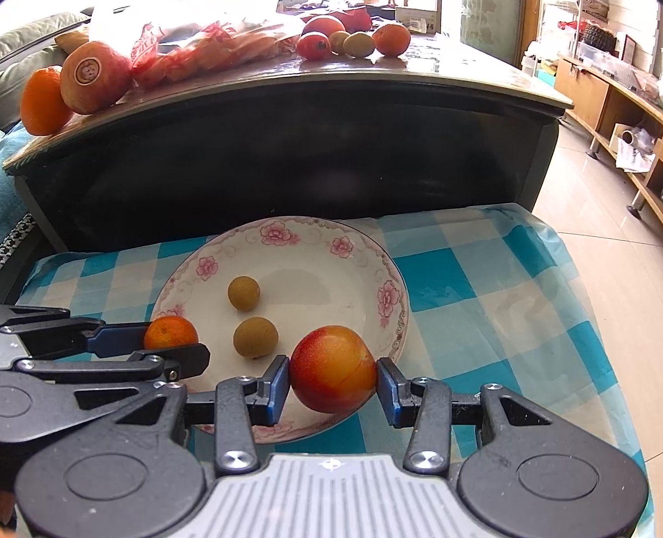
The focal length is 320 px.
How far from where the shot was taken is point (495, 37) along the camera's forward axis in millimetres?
1802

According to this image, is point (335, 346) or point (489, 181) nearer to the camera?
point (335, 346)

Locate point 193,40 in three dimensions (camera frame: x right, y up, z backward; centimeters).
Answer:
(-12.8, 21.7, -22.7)

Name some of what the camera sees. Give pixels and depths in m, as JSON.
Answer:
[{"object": "stickered apple", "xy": [94, 83], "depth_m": 0.211}, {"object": "red-yellow peach", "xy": [333, 369], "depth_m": 0.124}, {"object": "small orange", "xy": [170, 332], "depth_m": 0.163}, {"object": "dark coffee table", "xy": [285, 152], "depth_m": 0.264}]

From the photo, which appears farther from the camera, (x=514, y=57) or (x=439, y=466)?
(x=514, y=57)

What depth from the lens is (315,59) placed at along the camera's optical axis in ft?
0.81

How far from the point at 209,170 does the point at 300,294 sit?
0.14 meters

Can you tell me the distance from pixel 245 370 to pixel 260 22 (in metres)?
0.34

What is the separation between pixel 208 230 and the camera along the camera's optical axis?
316 mm

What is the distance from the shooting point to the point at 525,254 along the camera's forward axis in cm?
25.4

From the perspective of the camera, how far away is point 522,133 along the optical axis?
0.24 m

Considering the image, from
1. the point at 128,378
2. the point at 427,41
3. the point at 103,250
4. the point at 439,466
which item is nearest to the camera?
the point at 439,466

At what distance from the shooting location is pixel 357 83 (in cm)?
21.5

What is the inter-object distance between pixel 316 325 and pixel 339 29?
0.29 m

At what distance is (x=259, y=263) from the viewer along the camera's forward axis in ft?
0.88

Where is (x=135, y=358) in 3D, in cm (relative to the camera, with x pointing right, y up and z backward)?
(-9.0, -4.0, -12.5)

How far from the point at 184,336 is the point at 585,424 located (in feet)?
0.87

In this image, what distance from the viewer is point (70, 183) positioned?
0.906 ft
